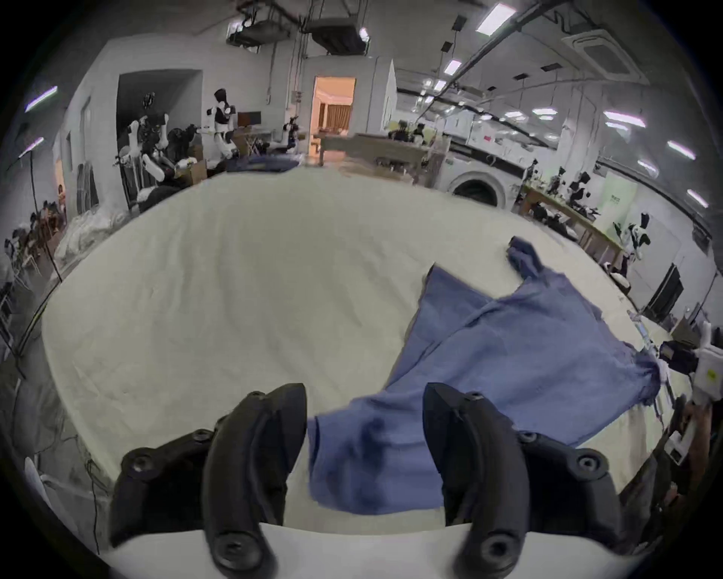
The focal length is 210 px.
Depth to the point at 448,207, please.
650 mm
From the camera's viewpoint, is the point at 531,362 closer in than the point at 300,204?
Yes
I want to know how far the point at 300,204 is from the point at 448,207.
476 mm
Depth estimate for the point at 302,116, please.
4531 mm
Tell me the distance from the camera to the point at 480,241.
467 mm
how far away is the point at 345,217 from the camera in this shot
439 mm
Guess how far the point at 523,331 is from the lens.
248 mm
